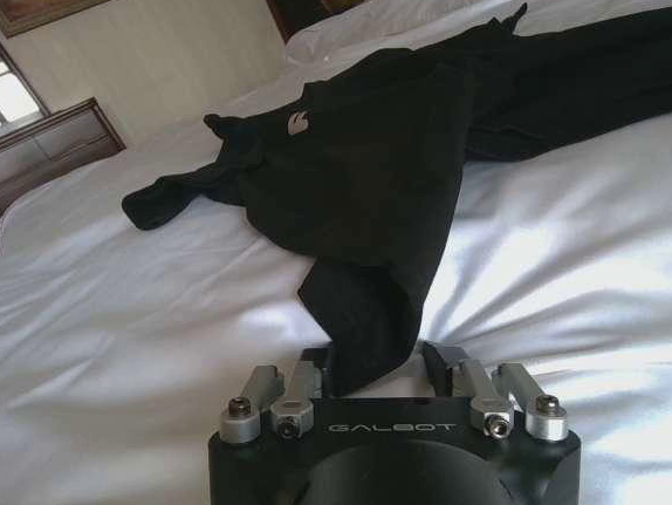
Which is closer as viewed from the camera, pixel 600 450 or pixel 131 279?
pixel 600 450

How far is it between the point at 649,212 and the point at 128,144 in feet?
11.933

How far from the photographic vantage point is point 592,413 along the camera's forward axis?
144 mm

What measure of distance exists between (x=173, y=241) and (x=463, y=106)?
24.8 cm

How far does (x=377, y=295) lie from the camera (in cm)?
21.5

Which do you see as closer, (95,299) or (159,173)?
(95,299)

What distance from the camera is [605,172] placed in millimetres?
236

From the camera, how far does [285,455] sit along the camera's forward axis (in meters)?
0.120

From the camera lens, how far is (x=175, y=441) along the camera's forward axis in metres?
0.191

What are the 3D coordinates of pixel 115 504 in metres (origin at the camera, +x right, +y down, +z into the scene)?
(-0.082, 0.094, 0.175)

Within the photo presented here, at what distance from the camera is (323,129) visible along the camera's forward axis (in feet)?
1.609

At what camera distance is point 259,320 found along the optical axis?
0.790 feet

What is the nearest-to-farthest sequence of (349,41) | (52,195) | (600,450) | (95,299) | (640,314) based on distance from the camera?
1. (600,450)
2. (640,314)
3. (95,299)
4. (52,195)
5. (349,41)

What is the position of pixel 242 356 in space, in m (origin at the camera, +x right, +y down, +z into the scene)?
(-0.044, 0.050, 0.221)

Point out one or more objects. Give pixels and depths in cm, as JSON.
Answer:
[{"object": "narrow strip", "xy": [368, 318], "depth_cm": 20.8}]

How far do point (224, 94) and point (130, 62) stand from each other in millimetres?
683

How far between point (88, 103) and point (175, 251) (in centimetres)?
290.8

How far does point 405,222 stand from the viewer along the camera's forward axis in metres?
0.233
